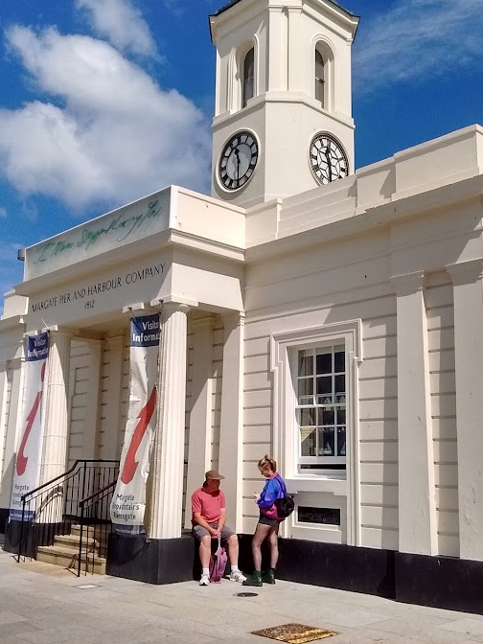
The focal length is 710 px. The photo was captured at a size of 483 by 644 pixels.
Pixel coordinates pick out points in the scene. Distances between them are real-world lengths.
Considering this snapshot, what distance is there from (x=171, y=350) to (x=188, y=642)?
14.6 ft

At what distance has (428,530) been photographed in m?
7.86

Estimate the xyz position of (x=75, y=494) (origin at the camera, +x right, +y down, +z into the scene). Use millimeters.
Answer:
(-3132, 3241, 13548)

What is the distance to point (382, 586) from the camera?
27.3ft

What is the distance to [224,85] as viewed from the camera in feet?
47.0

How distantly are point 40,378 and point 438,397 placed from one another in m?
7.45

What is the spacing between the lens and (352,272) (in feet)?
31.2

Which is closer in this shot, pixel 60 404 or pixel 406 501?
pixel 406 501

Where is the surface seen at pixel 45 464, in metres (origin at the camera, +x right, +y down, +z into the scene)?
(-3.31, 2.41, 12.17)

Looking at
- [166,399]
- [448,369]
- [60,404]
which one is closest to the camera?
[448,369]

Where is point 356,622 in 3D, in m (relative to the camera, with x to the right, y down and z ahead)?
(1.12, 2.94, 6.99)

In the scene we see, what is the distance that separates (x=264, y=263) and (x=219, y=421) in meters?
2.52

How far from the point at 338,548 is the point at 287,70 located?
8658 mm

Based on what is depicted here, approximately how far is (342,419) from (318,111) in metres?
6.48

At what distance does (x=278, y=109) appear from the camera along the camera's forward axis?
13.0 m

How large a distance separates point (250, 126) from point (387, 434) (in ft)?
23.3

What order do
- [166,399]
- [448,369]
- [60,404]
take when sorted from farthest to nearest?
[60,404] → [166,399] → [448,369]

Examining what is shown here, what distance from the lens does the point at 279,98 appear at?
13008 millimetres

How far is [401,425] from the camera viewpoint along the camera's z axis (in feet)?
27.4

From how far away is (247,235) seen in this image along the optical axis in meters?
11.3

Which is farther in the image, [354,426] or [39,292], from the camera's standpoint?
[39,292]

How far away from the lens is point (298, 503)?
964 cm

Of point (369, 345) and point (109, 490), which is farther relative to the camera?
point (109, 490)
